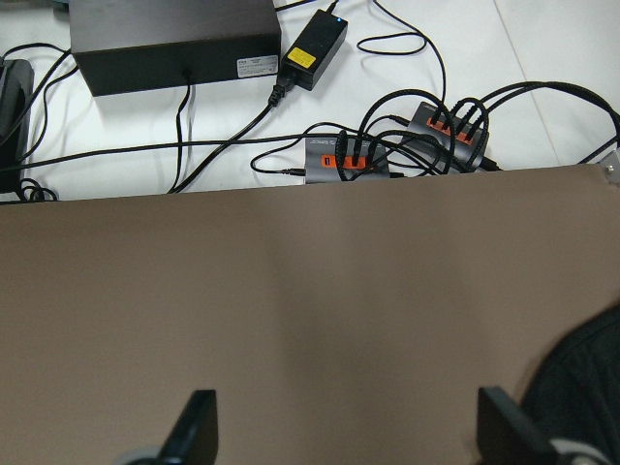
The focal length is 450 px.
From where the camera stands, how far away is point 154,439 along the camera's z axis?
0.313 metres

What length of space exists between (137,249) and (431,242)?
0.253 meters

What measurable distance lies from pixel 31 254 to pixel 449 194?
0.362 metres

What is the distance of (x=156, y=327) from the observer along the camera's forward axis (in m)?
0.345

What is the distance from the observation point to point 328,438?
326 millimetres

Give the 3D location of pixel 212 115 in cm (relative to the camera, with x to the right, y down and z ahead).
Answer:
(-10.9, -13.3, 50.3)

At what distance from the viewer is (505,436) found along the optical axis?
122 millimetres

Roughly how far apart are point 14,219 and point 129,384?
0.538ft

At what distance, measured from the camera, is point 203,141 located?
455mm

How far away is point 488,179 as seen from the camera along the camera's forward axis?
440mm

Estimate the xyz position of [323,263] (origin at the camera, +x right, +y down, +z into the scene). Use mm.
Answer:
(11, 25, 384)

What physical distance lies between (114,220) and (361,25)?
0.414 metres

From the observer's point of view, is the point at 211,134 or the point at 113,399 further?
the point at 211,134

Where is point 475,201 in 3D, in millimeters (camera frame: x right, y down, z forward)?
(157, -32, 429)

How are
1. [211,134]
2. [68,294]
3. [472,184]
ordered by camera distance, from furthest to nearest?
[211,134] → [472,184] → [68,294]

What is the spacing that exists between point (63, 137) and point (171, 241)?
20.0 cm

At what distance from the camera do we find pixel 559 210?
0.436m

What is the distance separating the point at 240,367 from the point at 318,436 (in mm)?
75

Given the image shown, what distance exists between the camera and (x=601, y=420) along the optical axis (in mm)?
358

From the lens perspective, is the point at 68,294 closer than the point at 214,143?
Yes

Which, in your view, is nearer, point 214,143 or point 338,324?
point 338,324

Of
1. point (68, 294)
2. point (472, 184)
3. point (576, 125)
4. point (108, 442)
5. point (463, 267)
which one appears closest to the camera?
point (108, 442)

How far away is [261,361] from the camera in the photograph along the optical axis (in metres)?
0.344
